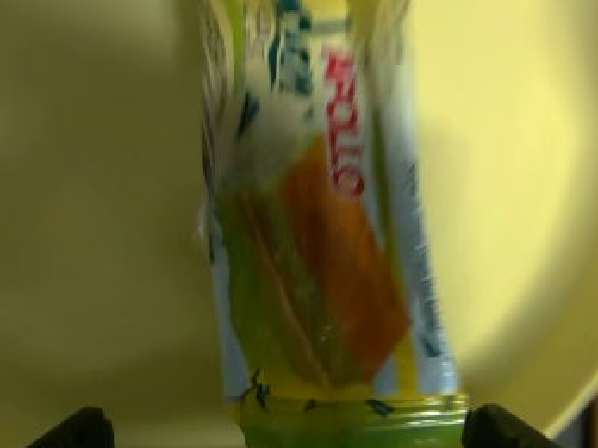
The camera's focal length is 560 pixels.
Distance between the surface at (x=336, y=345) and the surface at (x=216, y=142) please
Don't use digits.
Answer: Forty-eight millimetres
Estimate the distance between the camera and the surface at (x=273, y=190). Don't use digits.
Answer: One hundred fifteen millimetres
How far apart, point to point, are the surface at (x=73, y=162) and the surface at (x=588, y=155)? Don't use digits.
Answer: One hundred twenty millimetres
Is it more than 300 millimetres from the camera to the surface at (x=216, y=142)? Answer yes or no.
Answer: No
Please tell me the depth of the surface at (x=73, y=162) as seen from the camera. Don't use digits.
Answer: One hundred twenty-four millimetres
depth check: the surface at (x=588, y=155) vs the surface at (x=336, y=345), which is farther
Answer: The surface at (x=588, y=155)
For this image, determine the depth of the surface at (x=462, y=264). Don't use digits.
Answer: One hundred thirty-four millimetres
